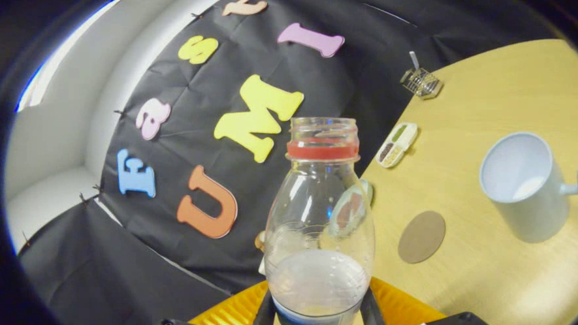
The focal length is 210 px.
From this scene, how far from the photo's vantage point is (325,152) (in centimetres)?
8.6

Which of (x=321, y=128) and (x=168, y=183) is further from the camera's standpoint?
(x=168, y=183)

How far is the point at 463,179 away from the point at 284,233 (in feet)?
1.179

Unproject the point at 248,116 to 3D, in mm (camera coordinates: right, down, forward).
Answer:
(-174, -228, 887)

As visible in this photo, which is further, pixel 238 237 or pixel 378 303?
pixel 238 237

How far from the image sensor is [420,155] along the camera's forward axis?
0.467m

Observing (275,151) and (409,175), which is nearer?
(409,175)

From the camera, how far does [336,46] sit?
820 millimetres

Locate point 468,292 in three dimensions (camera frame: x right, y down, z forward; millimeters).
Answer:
(216, 170, 140)

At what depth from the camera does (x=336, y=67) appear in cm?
81.8

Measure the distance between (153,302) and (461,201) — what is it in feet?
3.693

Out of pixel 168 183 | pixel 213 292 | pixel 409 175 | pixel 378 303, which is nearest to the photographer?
pixel 378 303

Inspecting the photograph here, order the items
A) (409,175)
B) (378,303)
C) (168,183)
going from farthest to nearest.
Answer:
(168,183) > (409,175) > (378,303)

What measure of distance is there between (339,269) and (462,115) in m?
0.533

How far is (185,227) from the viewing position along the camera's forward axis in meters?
0.912

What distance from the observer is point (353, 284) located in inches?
3.22

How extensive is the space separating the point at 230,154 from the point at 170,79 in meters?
0.666

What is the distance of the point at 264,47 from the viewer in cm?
89.1

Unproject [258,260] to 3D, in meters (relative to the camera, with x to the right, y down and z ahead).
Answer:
(-0.145, 0.487, 0.850)

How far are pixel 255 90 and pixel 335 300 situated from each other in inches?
36.87

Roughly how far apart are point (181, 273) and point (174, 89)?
1.059m

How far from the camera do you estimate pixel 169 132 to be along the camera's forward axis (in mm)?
954

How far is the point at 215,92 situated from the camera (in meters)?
0.930
